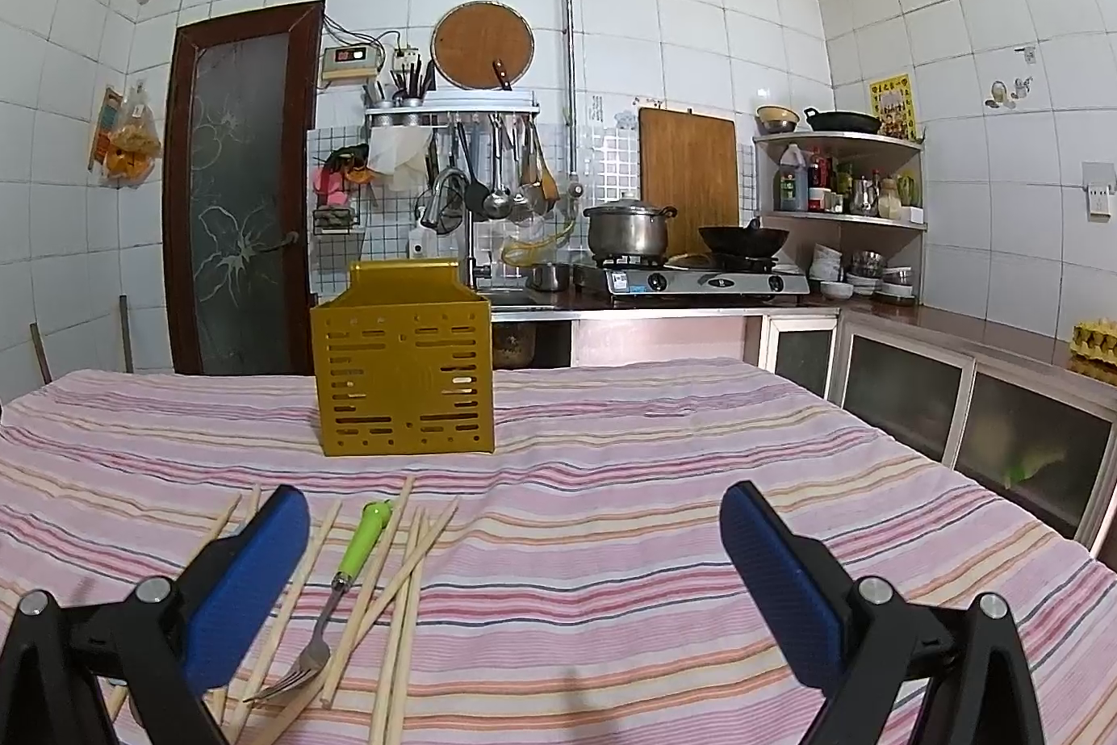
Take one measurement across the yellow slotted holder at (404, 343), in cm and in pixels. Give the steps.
Actual size ≈ 15.1 cm
Edge pixels: (314, 359), (491, 354)
Size in pixels = √((491 − 314)² + (359 − 354)²) = 177 px
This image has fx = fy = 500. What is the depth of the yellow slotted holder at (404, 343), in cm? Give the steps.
Depth = focal length × actual size ÷ size in pixels = 500 × 15.1 ÷ 177 = 42.7 cm
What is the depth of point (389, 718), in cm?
15.5
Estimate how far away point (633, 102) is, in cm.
171.9
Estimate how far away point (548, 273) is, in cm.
168.5
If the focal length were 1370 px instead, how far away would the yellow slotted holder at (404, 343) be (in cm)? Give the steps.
Depth = focal length × actual size ÷ size in pixels = 1370 × 15.1 ÷ 177 = 116.9 cm
